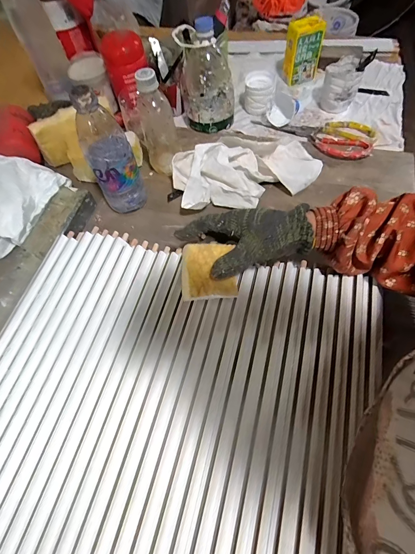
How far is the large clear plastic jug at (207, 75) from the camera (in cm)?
56.0
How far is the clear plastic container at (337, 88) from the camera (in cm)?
58.9
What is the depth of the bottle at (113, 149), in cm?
43.7
